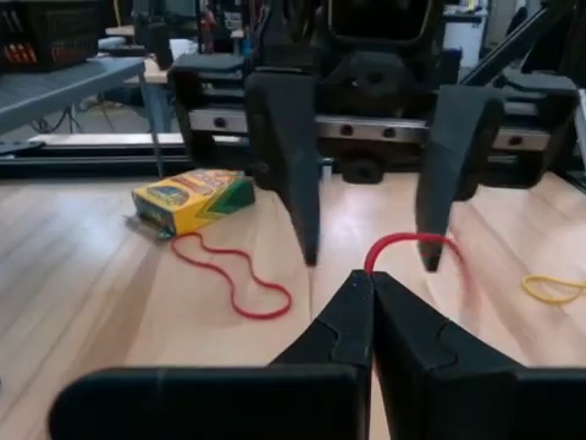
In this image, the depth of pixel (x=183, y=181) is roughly 0.423 m.
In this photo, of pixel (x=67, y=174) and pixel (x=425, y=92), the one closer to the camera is pixel (x=425, y=92).
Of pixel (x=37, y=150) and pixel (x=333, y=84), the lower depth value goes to pixel (x=333, y=84).
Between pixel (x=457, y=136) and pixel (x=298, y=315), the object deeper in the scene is pixel (x=298, y=315).
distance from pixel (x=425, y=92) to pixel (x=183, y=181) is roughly 0.304 m
